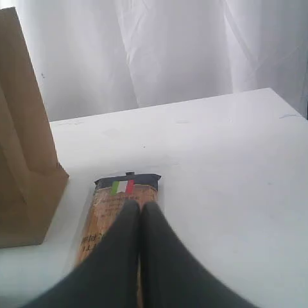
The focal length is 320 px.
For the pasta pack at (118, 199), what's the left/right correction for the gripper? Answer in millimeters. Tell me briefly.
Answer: Should be 24 mm left.
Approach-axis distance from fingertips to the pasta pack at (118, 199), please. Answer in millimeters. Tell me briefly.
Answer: 261 mm from the fingertips.
